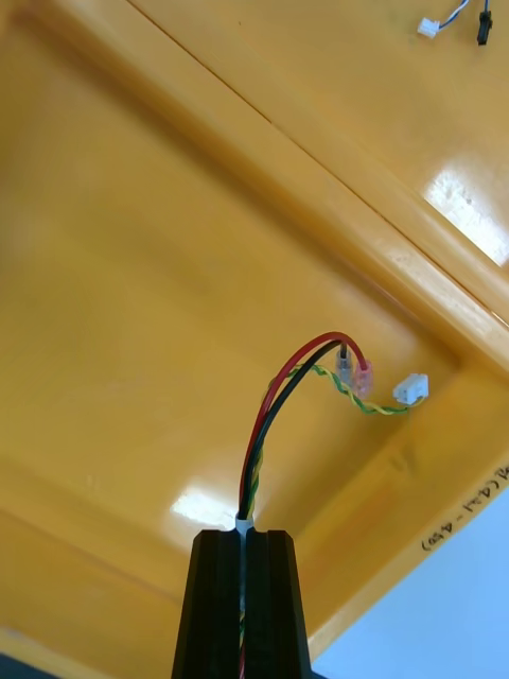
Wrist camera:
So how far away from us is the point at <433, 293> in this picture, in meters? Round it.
0.18 meters or so.
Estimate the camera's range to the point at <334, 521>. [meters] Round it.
It's about 0.28 meters away.
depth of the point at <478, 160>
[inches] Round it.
Depth: 9 inches.
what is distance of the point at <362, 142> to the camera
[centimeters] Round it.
21 centimeters, roughly.
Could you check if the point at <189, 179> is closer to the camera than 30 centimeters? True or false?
true
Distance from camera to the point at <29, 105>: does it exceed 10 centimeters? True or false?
true
